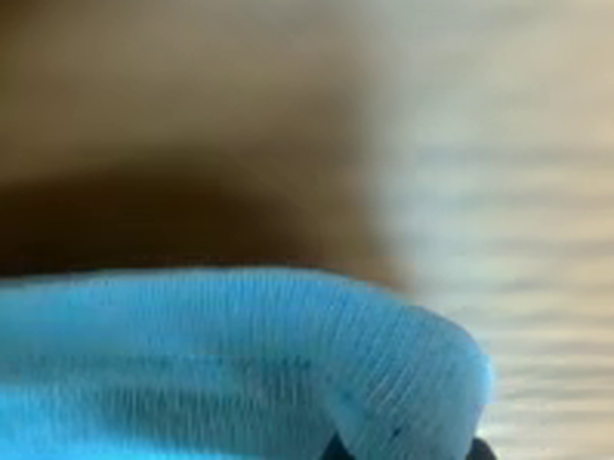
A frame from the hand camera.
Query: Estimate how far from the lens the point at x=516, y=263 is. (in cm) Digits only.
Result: 12.7
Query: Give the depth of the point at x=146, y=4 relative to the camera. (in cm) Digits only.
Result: 10.2
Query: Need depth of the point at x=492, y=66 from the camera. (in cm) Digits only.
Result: 11.2
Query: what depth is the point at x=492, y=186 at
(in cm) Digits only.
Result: 12.0
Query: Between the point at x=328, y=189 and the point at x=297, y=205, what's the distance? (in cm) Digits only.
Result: 0.4
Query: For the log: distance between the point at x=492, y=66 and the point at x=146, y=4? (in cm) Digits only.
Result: 3.9
